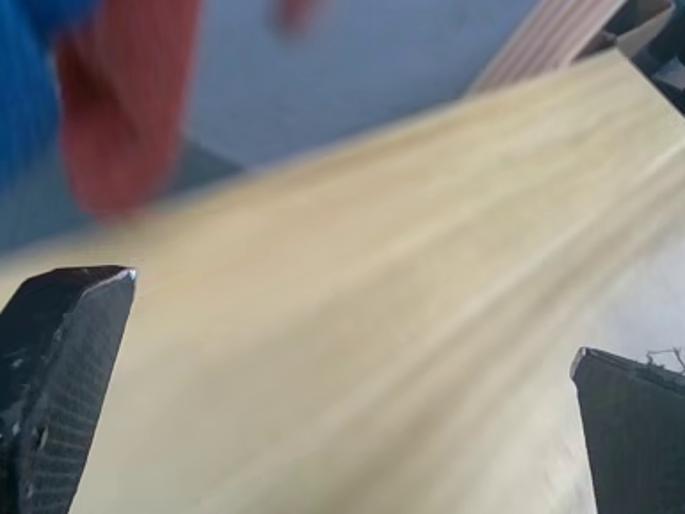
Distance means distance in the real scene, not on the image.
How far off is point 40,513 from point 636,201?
426mm

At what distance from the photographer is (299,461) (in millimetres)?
243

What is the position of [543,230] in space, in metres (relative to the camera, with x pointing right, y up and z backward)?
(0.107, 0.014, -0.382)

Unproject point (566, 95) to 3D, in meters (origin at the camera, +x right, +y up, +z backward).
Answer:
(0.154, 0.111, -0.497)

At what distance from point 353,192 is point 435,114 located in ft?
0.33

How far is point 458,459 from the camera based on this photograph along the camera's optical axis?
10.51 inches

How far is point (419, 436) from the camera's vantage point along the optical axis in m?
0.27

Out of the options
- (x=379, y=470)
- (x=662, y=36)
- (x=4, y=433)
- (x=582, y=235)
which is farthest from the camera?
(x=662, y=36)

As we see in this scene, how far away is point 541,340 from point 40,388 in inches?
11.34

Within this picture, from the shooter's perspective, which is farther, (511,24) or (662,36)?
(662,36)

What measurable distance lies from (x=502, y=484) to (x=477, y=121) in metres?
0.24

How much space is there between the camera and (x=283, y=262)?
0.30 meters

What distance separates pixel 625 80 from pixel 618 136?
86 millimetres

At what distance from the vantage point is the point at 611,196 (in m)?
0.43

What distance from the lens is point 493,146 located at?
420mm

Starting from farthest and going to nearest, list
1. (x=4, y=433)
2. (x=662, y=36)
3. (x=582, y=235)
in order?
1. (x=662, y=36)
2. (x=582, y=235)
3. (x=4, y=433)

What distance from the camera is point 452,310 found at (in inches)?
12.57

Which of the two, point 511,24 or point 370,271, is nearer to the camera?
point 370,271

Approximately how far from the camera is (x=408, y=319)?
30.6cm

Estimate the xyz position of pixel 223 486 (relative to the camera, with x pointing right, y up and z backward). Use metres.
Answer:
(-0.041, -0.077, -0.227)

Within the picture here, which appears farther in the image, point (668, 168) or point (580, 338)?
point (668, 168)

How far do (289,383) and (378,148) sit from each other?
161mm

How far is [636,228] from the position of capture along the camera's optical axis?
1.364 ft
